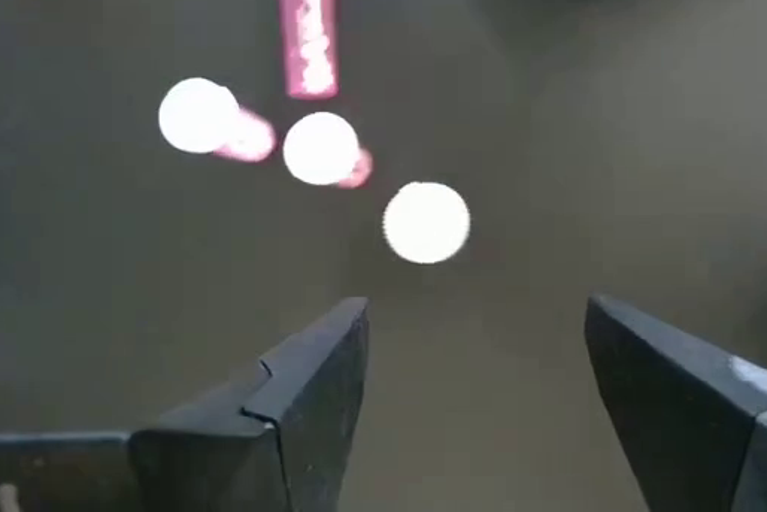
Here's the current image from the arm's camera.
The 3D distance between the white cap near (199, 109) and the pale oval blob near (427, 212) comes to 9.5 cm.
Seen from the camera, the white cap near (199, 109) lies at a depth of 18.3 cm.
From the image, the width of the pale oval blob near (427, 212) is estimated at 3.4 cm.
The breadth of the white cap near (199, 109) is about 2.7 cm.
